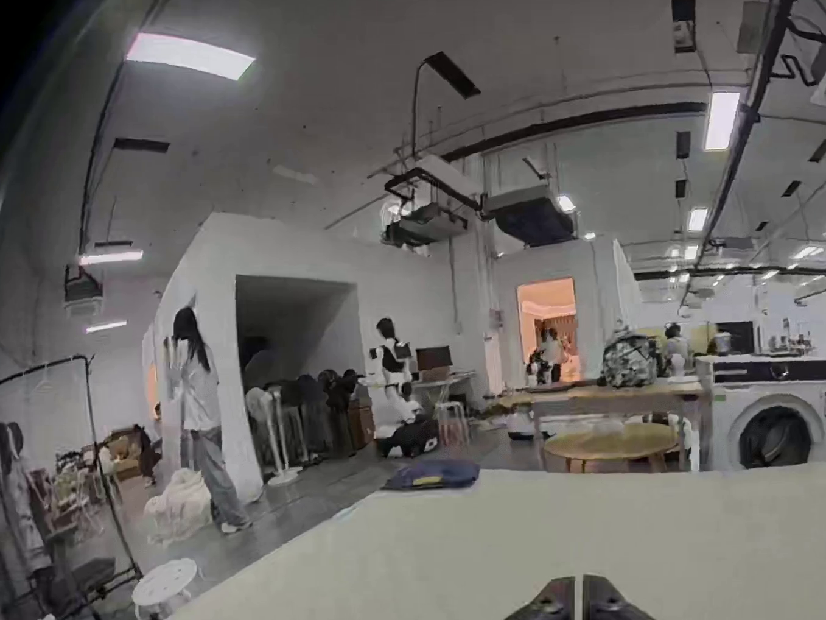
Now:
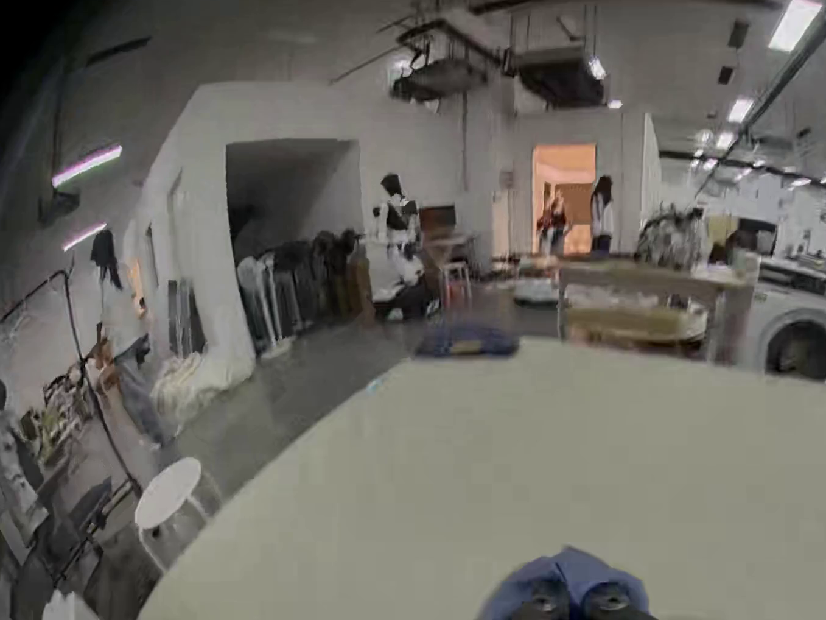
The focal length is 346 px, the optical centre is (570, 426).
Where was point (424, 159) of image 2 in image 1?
[418, 303]
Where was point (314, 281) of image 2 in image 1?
[319, 416]
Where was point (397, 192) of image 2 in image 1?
[391, 335]
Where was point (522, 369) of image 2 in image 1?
[479, 497]
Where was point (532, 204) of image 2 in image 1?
[522, 340]
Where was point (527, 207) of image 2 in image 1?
[517, 344]
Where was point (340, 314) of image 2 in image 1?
[345, 449]
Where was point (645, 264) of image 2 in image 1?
[609, 386]
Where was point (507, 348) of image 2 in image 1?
[467, 480]
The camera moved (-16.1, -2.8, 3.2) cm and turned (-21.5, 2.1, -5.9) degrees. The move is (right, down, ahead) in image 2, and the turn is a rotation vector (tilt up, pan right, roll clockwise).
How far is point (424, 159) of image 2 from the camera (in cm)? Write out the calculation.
Same point in image 1: (418, 303)
Lens distortion: too large to triangulate
Estimated depth ≈ 403.7 cm
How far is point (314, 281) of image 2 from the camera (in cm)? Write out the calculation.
Same point in image 1: (319, 416)
Lens distortion: too large to triangulate
Estimated depth ≈ 341.8 cm
